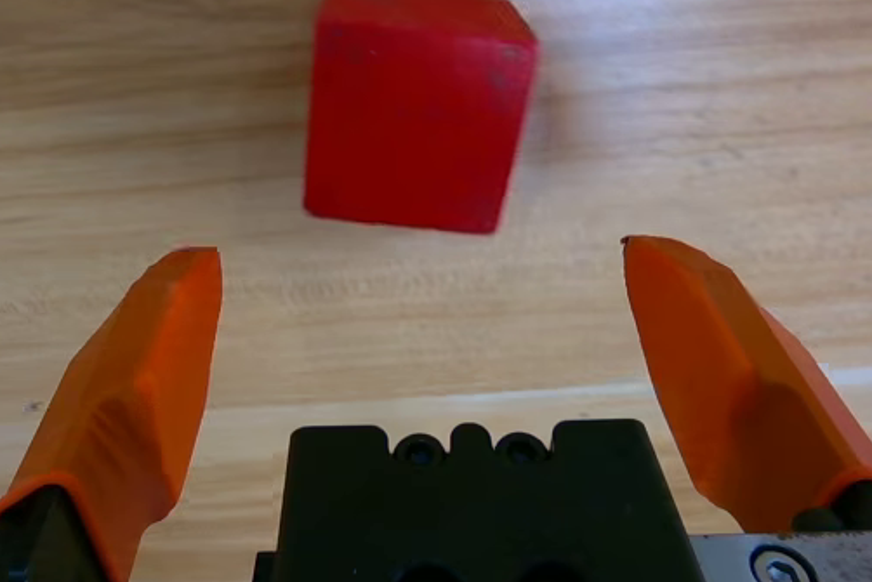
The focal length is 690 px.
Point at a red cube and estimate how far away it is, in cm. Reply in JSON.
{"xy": [424, 72], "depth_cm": 12.1}
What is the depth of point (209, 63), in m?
0.162
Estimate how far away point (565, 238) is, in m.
0.186
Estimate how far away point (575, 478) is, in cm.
6.1
